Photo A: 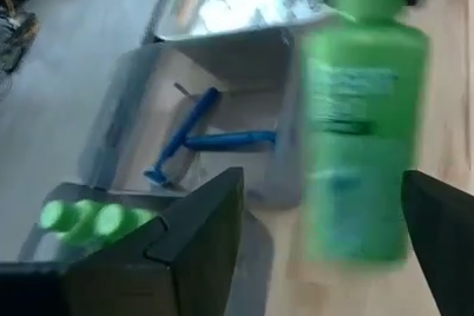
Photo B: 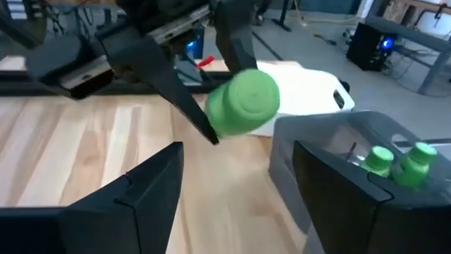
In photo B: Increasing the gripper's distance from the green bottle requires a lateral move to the left.
